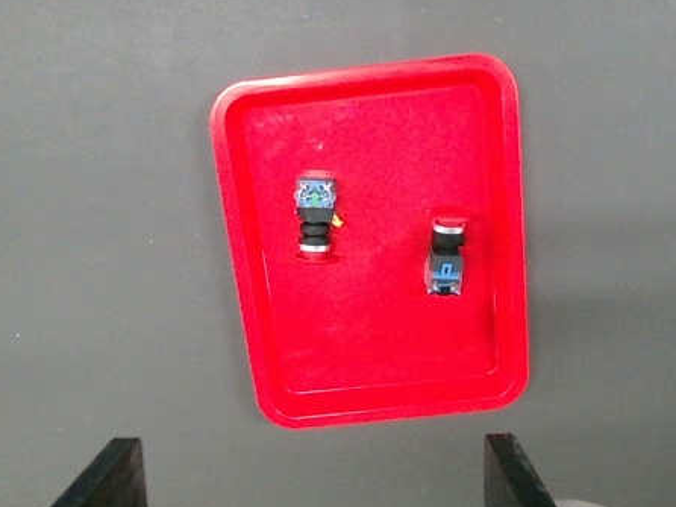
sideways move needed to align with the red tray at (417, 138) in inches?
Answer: 2.7 right
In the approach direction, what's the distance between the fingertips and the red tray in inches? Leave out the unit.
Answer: 15.1
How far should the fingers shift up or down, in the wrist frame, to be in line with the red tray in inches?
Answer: 5.2 up
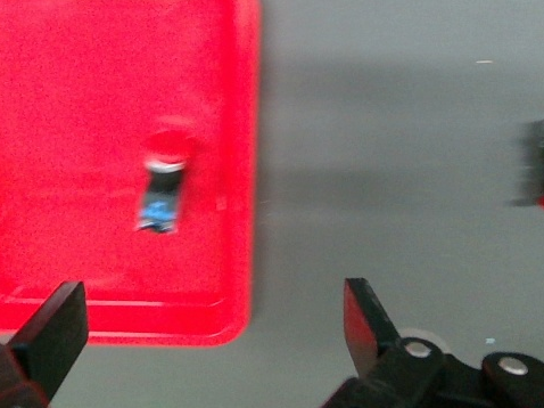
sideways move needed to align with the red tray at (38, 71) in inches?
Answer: 6.0 left
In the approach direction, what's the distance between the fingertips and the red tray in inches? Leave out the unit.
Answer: 7.4
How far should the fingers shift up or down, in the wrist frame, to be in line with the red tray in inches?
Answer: 4.0 up
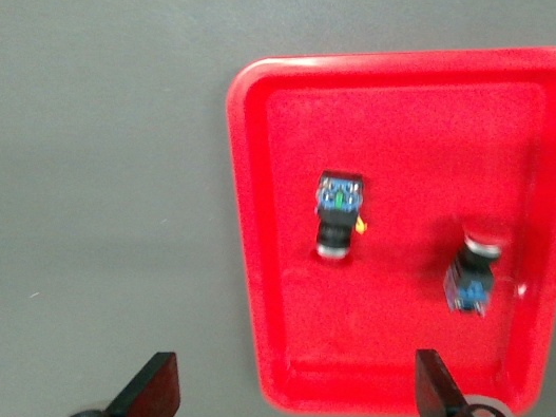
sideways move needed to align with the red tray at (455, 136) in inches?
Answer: 4.5 right
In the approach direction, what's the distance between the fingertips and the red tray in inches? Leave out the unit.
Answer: 6.9
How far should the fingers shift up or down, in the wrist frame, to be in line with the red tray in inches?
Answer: 4.6 up
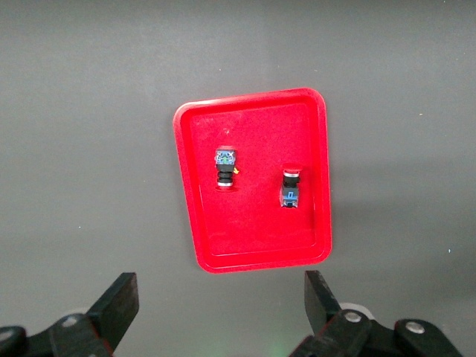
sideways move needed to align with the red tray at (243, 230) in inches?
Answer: 0.6 right
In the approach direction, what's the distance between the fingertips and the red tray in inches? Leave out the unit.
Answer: 16.2
